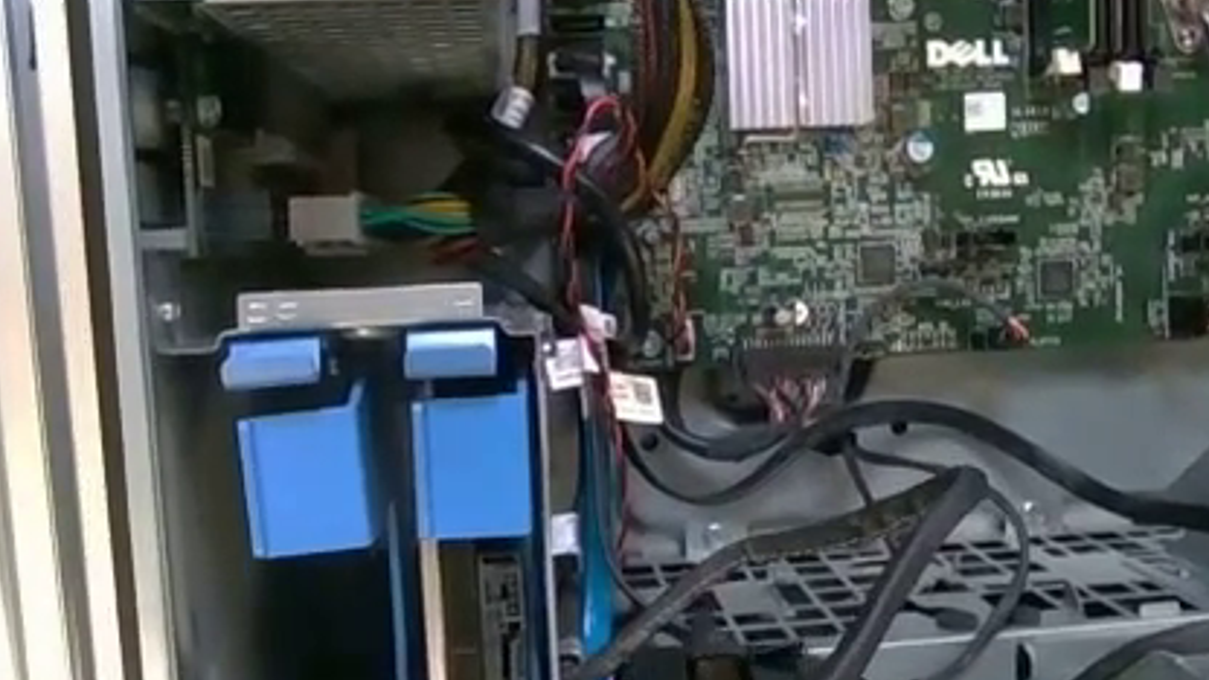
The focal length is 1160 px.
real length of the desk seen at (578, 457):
Can't see any desk
blue carriers (x, y):
(350, 460)
